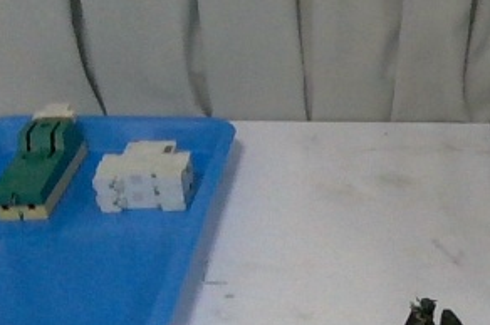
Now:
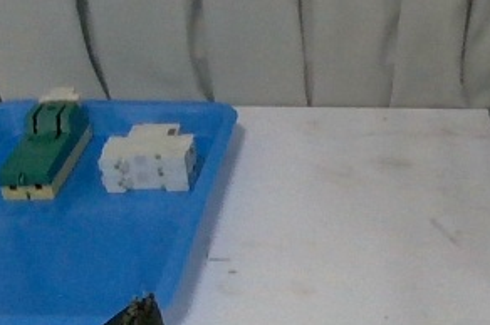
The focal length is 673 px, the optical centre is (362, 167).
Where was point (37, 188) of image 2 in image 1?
[30, 208]
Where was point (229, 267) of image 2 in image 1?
[225, 290]
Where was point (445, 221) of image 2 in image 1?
[447, 242]
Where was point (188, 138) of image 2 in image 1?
[185, 155]
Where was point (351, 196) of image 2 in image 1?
[351, 216]
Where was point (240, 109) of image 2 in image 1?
[238, 125]
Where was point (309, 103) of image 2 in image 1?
[309, 117]
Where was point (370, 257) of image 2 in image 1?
[370, 280]
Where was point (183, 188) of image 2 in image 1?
[179, 207]
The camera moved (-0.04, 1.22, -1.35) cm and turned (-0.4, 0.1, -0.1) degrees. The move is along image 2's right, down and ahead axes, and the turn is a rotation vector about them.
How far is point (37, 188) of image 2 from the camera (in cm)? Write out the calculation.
Same point in image 1: (30, 208)
Lens distortion: small
Corrected for the turn = (30, 208) rotated by (0.4, -0.1, 0.1) degrees = (29, 203)
Shift in y = 203 − 188 = 15 px
Pixels from centre = 203 − 167 = 36 px
Depth = (focal length × move down − pixels from centre × move ahead) ÷ shift = (673 × 1.22 − 36 × (-1.35)) ÷ 15 = (821.06 − (-48.6)) ÷ 15 = 869.66 ÷ 15 = 58.0 cm
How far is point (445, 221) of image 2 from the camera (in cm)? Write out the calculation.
Same point in image 1: (447, 242)
Lens distortion: small
Corrected for the turn = (447, 242) rotated by (0.4, -0.1, 0.1) degrees = (446, 237)
Shift in y = 237 − 221 = 16 px
Pixels from centre = 237 − 167 = 70 px
Depth = (focal length × move down − pixels from centre × move ahead) ÷ shift = (673 × 1.22 − 70 × (-1.35)) ÷ 16 = (821.06 − (-94.5)) ÷ 16 = 915.56 ÷ 16 = 57.2 cm
